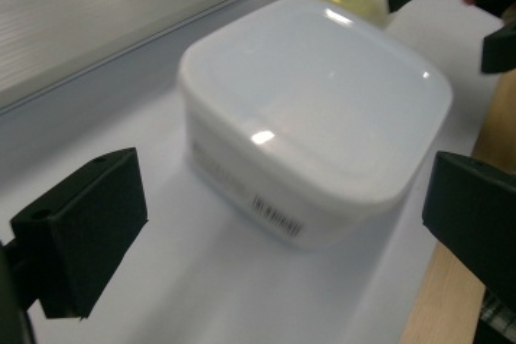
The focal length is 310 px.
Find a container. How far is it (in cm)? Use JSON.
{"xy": [317, 101], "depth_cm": 13.9}
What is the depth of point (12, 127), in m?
0.17
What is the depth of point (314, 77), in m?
0.15
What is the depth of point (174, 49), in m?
0.24
